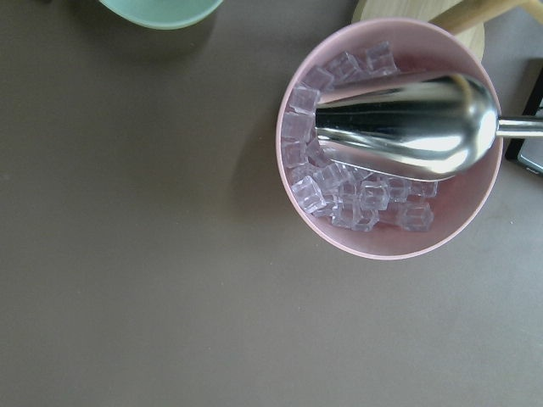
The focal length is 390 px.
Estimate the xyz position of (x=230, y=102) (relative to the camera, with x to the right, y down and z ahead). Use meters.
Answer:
(-0.042, -0.100, 0.390)

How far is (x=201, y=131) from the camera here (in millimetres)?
389

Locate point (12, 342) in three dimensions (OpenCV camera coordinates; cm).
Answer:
(-25.0, 13.5, 37.5)

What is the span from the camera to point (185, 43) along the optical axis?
0.378m

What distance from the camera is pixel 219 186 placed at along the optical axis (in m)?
0.397

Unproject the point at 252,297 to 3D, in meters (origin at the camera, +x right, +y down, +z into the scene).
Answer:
(-0.021, 0.100, 0.414)

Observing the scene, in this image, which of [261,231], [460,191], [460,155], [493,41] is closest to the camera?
[460,155]

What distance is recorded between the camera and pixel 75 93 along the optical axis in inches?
14.37

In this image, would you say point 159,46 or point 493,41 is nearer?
point 159,46

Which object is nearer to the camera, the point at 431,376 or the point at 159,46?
the point at 159,46

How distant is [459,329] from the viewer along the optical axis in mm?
463

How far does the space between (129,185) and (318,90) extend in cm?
20.1

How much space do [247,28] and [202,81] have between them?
0.069m

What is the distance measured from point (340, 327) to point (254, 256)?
0.421 feet

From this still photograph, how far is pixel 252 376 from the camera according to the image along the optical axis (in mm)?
422

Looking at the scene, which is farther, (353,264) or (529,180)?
(529,180)

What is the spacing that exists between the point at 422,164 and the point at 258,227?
172 mm

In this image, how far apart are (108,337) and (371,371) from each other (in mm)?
288

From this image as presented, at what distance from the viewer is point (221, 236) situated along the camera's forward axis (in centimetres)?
40.2

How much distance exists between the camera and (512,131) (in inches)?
12.79

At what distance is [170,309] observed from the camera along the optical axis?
400mm

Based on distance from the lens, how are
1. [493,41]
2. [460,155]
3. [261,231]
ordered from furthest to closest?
1. [493,41]
2. [261,231]
3. [460,155]

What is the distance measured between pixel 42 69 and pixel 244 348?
0.336 meters
